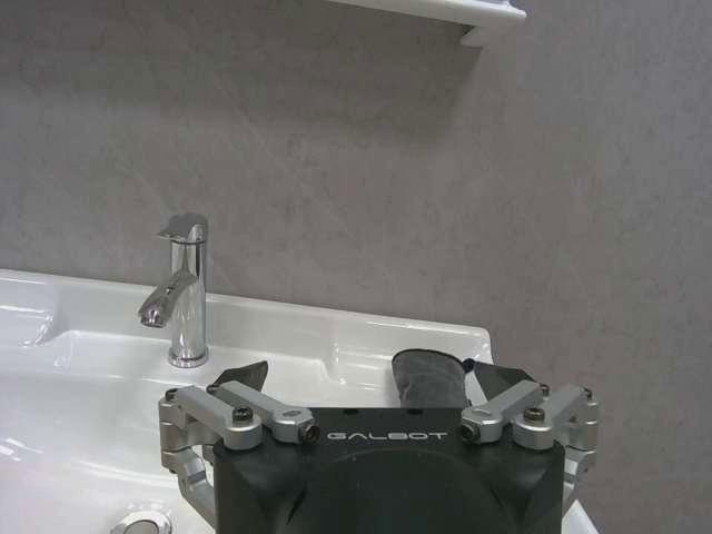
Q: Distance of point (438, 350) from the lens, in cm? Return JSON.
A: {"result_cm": 60.3}
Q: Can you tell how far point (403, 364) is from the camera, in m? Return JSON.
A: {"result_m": 0.536}
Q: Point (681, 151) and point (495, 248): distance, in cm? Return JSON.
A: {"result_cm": 27.4}
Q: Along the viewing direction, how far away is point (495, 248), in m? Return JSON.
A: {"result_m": 0.610}
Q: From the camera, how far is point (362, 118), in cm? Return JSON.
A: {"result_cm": 55.0}
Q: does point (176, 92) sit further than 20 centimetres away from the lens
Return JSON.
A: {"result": true}
